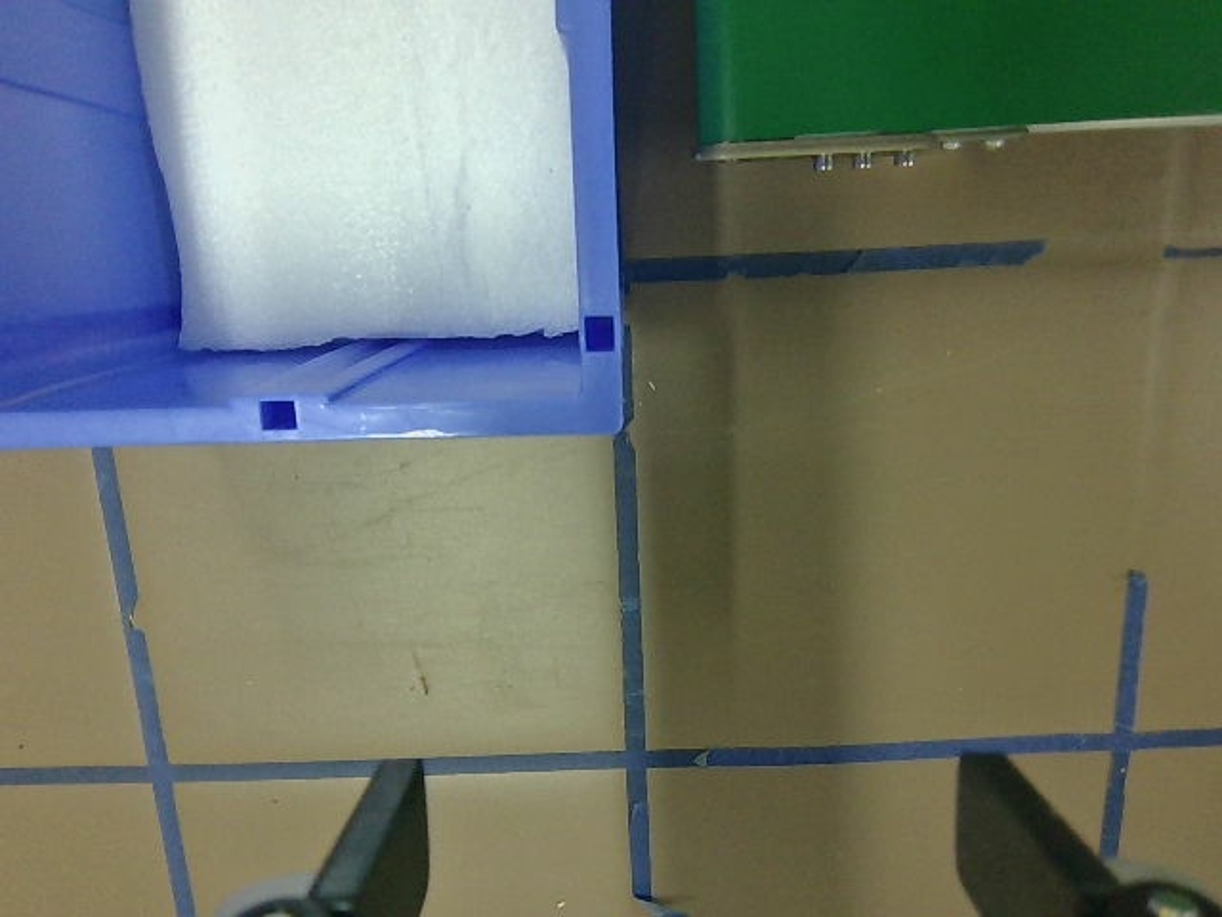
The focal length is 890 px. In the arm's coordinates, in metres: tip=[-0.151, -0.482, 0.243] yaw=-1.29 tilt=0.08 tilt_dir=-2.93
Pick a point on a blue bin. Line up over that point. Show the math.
Blue bin: at (96, 371)
Where the gripper would land: (649, 478)
Gap right in the image ~ -0.197 m
Gap up in the image ~ 0.063 m
Image right, in the arm's axes = (cos(yaw), sin(yaw)) = (cos(-1.29), sin(-1.29)) = (0.277, -0.961)
Image up, in the arm's axes = (-sin(yaw), cos(yaw)) = (0.961, 0.277)
Move = gap right * image right + gap up * image up = -0.197 * (0.277, -0.961) + 0.063 * (0.961, 0.277) = (0.006, 0.207) m
Target = tip + move = (-0.151, -0.482) + (0.006, 0.207) = (-0.145, -0.275) m
Length of the move = sqrt(0.006**2 + 0.207**2) = 0.207 m
Lined up before moving (within 0.02 m)? 0.207 >= 0.02, so no
